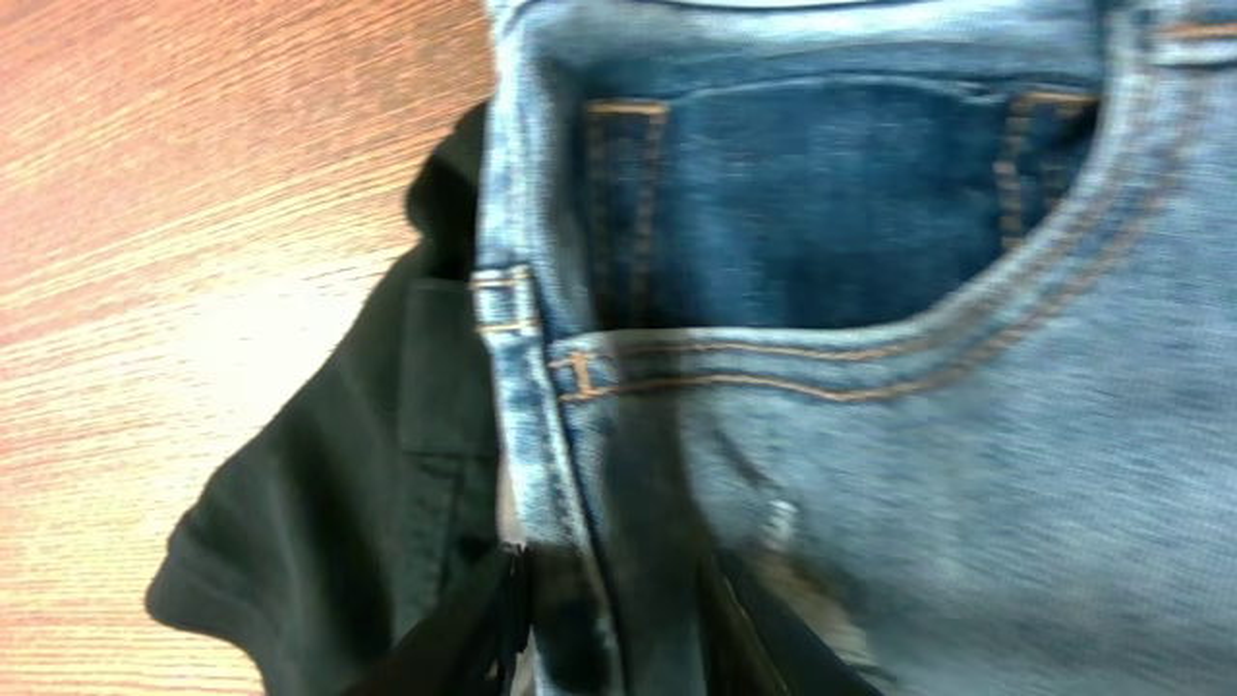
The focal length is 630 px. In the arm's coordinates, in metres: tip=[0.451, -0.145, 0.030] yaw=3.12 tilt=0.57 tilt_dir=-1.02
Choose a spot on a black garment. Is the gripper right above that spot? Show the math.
Black garment: at (337, 524)
Where the gripper would land: (619, 569)
Offset right in the image ≈ -0.083 m
Offset up in the image ≈ -0.007 m (measured parallel to the ground, though from here the point appears above the landing spot)
Image right, in the arm's axes = (cos(yaw), sin(yaw)) = (cos(3.12), sin(3.12)) = (-1.000, 0.022)
Image up, in the arm's axes = (-sin(yaw), cos(yaw)) = (-0.022, -1.000)
Move = offset right · image right + offset up · image up = -0.083 · (-1.000, 0.022) + (-0.007) · (-0.022, -1.000) = (0.083, 0.005) m
Goal = tip + move = (0.451, -0.145) + (0.083, 0.005) = (0.534, -0.140) m
Distance to move = √(0.083² + 0.005²) = 0.083 m
Lined up (within 0.02 m)? 0.083 ≥ 0.02, so no
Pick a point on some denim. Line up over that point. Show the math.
Denim: at (857, 258)
Where the gripper would land: (619, 569)
Offset right in the image ≈ 0.036 m
Offset up in the image ≈ 0.049 m
Image right, in the arm's axes = (cos(yaw), sin(yaw)) = (cos(3.12), sin(3.12)) = (-1.000, 0.022)
Image up, in the arm's axes = (-sin(yaw), cos(yaw)) = (-0.022, -1.000)
Move = offset right · image right + offset up · image up = 0.036 · (-1.000, 0.022) + 0.049 · (-0.022, -1.000) = (-0.037, -0.048) m
Goal = tip + move = (0.451, -0.145) + (-0.037, -0.048) = (0.414, -0.193) m
Distance to move = √((-0.037)² + (-0.048)²) = 0.061 m
Already lined up (within 0.02 m)? 0.061 ≥ 0.02, so no
